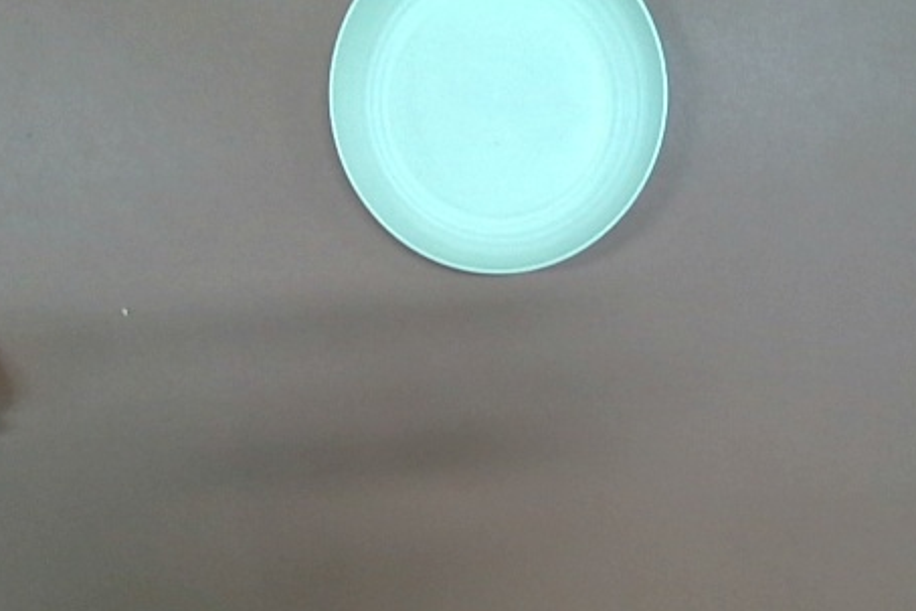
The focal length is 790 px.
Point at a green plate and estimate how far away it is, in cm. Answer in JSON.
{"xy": [498, 73], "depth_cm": 52.8}
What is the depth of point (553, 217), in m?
0.548
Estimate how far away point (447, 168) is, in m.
0.545
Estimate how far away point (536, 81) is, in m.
0.527
